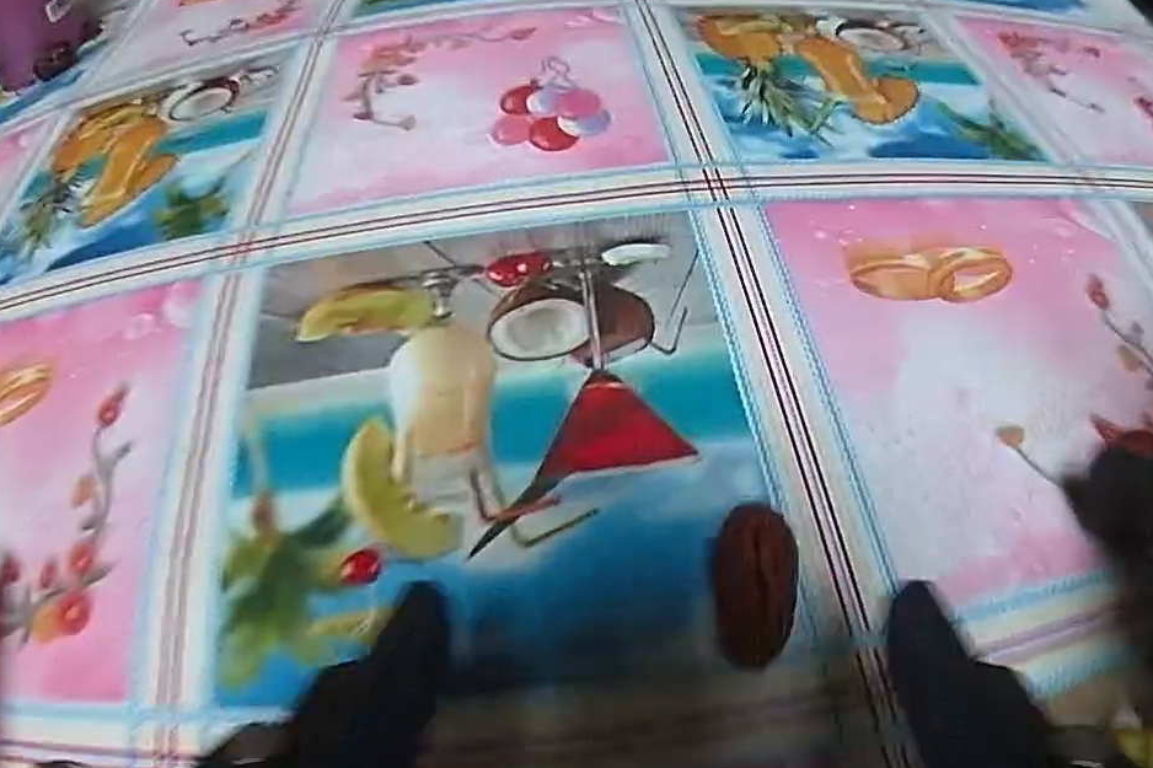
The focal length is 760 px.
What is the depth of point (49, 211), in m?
0.209
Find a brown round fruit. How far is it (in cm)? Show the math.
Position in the image: (757, 560)
Opposite edges: (754, 504), (754, 669)
Apparent size = 669 - 504 = 165 px
Actual size ≈ 3.1 cm
Distance from the camera = focal length × actual size / apparent size = 760 × 3.1 / 165 = 14.3 cm
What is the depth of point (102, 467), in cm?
15.0
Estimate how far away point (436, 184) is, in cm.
21.2
